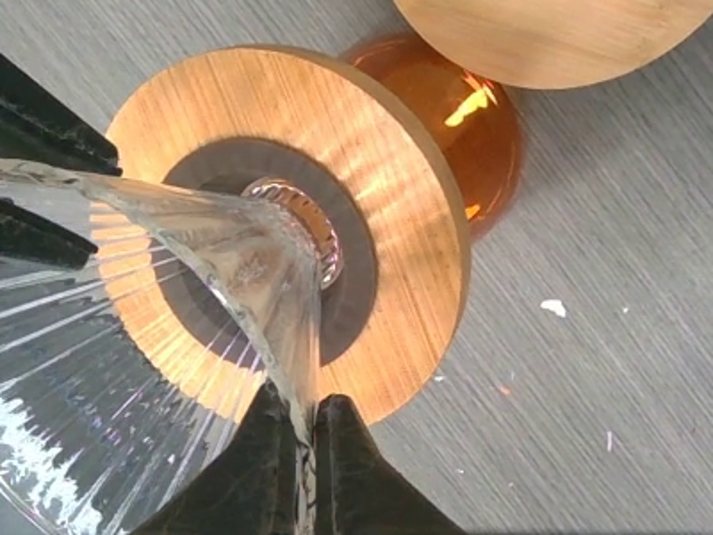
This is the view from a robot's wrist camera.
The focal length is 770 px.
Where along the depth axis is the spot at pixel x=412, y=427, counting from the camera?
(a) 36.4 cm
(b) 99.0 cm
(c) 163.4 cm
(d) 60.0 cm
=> a
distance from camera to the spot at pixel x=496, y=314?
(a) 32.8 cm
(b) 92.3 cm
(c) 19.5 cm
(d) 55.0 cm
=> a
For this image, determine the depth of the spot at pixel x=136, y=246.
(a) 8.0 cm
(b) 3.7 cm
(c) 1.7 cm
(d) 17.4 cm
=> d
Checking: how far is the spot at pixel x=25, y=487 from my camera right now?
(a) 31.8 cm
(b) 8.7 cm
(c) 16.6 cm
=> c
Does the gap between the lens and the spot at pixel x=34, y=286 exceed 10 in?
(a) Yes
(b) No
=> b
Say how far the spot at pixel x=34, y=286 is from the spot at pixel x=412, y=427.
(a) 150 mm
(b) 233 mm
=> b
